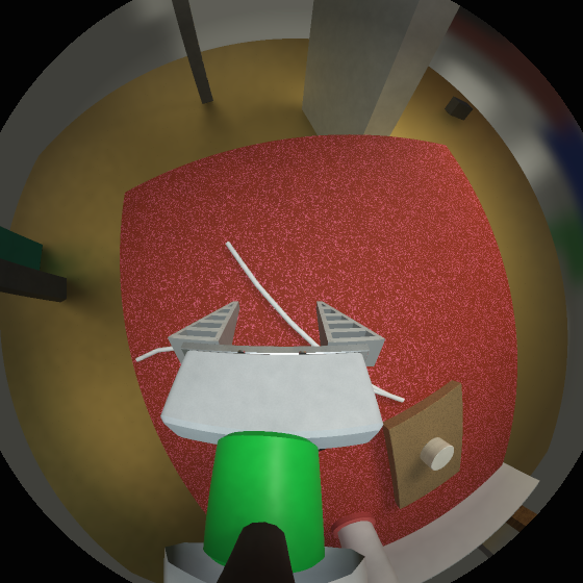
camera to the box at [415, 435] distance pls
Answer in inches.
approximately 8.8 in
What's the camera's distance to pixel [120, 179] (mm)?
approximately 1041 mm
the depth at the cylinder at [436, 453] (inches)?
approximately 7.4 in
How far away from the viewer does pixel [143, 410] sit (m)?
approximately 0.840 m
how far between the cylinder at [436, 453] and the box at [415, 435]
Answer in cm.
approximately 5.0 cm
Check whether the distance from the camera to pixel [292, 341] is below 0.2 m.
no
